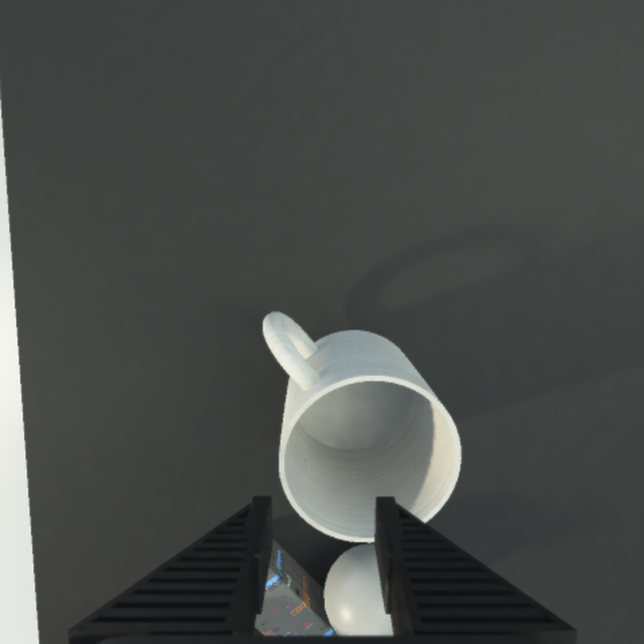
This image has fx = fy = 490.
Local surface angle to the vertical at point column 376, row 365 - 1°
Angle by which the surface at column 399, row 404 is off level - 0°
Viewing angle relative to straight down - 13°
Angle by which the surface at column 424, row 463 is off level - 89°
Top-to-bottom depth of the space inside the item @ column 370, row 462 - 8 cm
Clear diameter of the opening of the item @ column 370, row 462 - 8 cm
